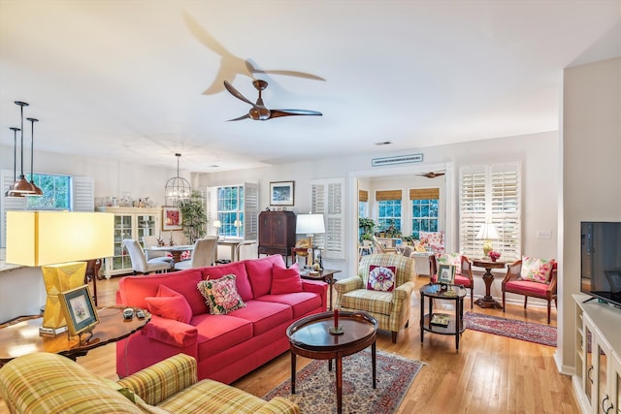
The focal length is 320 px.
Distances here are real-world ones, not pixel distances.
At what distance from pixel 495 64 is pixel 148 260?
20.6 ft

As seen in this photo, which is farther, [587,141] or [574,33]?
[587,141]

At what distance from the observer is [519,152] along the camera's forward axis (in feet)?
15.6

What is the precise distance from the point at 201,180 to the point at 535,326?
7776 mm

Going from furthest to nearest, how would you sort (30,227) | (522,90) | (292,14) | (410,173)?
(410,173)
(522,90)
(292,14)
(30,227)

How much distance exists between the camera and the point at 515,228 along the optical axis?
474 cm

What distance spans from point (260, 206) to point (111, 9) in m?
5.88

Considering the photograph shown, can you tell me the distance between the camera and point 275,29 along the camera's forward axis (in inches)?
81.9

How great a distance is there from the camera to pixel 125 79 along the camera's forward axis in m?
2.81

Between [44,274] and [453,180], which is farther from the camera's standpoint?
[453,180]

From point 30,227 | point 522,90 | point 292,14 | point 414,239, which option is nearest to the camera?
point 30,227

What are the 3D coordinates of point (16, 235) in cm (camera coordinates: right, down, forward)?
(-142, 14, 156)

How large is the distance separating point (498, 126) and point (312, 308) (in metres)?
3.37

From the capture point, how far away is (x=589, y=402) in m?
2.13

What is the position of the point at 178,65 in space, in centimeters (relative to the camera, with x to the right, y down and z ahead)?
(-105, -112, 255)

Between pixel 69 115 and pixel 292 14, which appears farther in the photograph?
pixel 69 115

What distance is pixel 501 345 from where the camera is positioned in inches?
131

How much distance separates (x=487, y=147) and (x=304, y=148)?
9.61 feet

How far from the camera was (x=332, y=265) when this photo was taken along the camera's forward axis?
661 centimetres

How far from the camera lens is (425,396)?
2.43m

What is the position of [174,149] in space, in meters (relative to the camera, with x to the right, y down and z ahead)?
(-2.40, -1.01, 5.68)

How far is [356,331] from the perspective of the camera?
8.18 ft

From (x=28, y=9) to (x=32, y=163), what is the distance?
14.8ft
